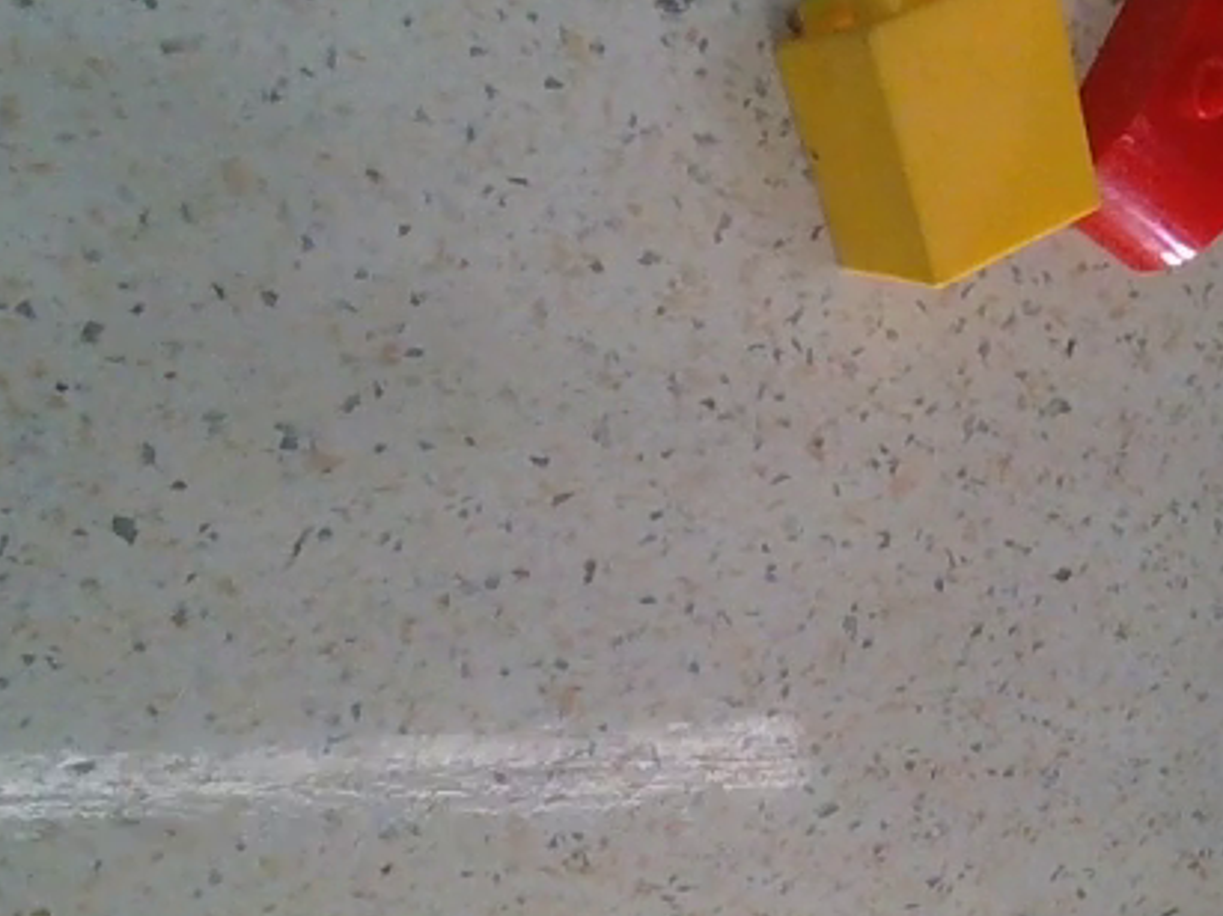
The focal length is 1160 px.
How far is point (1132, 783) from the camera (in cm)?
27.7
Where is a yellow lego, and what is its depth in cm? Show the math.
Location: (929, 81)
Endpoints: (809, 155), (1073, 74)
Span in pixels = sqrt((1073 - 809)^2 + (155 - 74)^2) = 276 px
Actual span ≈ 4.2 cm
Depth = focal length * actual span / span in pixels = 1160 * 4.2 / 276 = 17.7 cm
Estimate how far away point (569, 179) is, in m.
0.179
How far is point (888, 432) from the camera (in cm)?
21.7
